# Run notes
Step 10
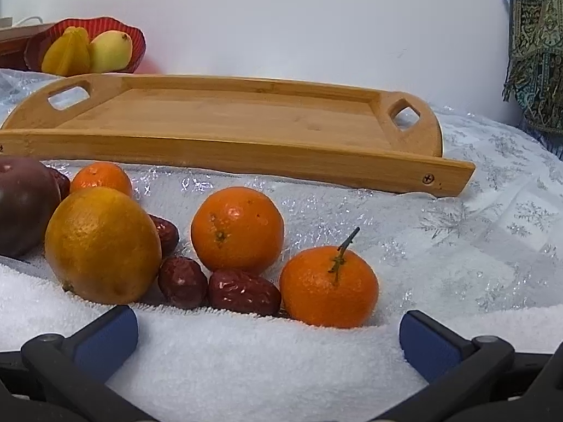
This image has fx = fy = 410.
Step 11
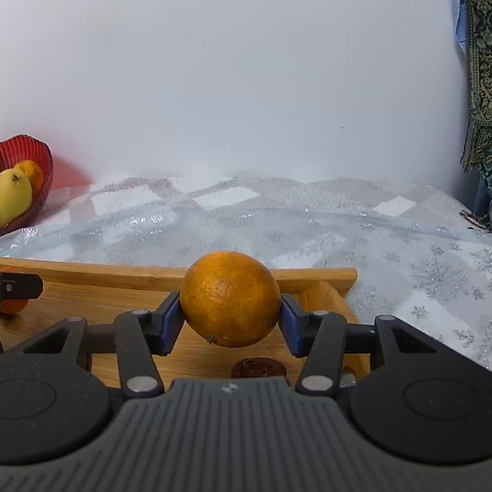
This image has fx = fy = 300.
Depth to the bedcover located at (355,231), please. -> 30.4 centimetres
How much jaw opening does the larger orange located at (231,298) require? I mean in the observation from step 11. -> 4.3 centimetres
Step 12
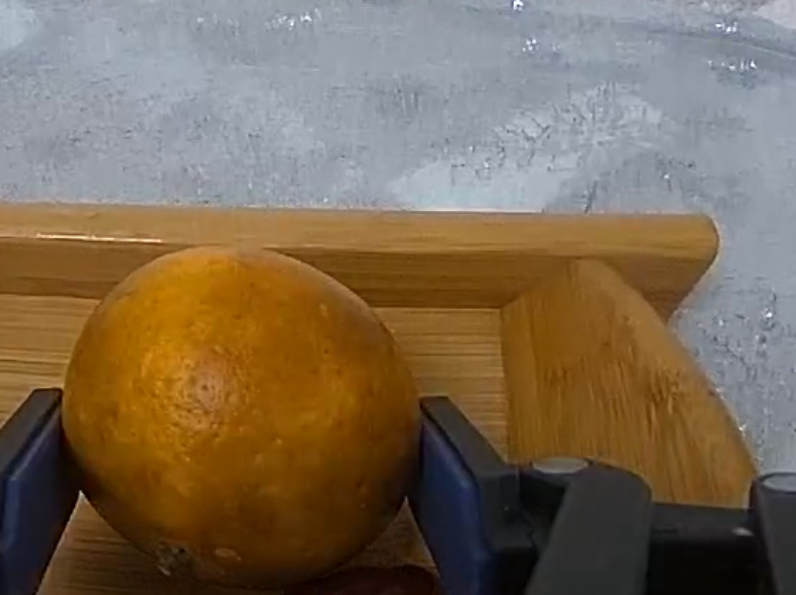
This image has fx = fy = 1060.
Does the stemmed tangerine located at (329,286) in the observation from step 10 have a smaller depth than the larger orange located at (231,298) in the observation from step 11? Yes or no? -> No
